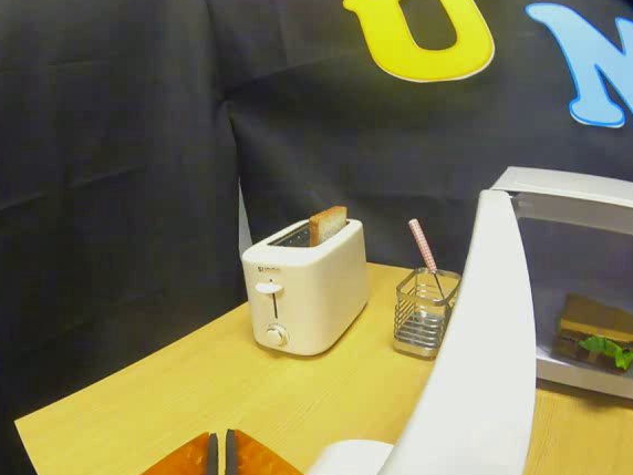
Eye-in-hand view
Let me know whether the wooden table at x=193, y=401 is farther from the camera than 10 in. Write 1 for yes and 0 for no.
1

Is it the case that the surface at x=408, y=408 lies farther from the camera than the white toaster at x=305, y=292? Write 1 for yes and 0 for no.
0

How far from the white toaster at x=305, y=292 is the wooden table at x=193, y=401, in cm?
around 21.9 cm

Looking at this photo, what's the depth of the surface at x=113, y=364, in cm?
around 73.6 cm

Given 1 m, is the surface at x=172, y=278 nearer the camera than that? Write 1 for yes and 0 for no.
1

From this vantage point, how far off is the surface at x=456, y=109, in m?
around 0.644 m

